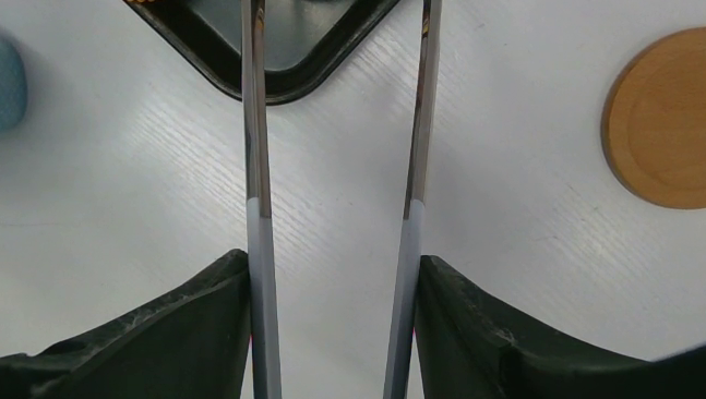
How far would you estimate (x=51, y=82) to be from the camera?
0.804ft

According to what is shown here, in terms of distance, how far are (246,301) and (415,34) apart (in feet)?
0.53

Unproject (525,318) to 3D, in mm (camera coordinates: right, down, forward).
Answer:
(33, 23, 91)

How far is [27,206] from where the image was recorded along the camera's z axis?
261 millimetres

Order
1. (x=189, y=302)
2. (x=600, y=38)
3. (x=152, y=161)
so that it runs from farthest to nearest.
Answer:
(x=152, y=161) > (x=600, y=38) > (x=189, y=302)

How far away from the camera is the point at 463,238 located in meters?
0.26

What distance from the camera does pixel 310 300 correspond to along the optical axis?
26.9cm

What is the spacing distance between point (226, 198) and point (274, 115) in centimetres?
5.3

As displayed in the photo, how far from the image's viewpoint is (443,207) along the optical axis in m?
0.25

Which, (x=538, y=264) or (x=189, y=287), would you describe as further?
(x=538, y=264)

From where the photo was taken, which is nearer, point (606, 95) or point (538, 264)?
point (606, 95)

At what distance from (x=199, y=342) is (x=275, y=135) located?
17.0 cm

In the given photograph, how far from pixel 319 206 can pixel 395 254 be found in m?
0.05

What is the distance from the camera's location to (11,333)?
0.917ft

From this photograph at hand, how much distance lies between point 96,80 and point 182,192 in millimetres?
74

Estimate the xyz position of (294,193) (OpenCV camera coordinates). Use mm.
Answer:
(-32, -3, 255)

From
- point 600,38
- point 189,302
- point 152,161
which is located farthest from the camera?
point 152,161

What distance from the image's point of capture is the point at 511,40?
234 millimetres

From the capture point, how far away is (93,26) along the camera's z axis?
0.24 metres

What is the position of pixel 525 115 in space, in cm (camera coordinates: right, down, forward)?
(8.8, -4.3, 24.2)

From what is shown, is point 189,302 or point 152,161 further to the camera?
point 152,161

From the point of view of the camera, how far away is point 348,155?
0.25 m

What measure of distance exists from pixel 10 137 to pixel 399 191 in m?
0.22
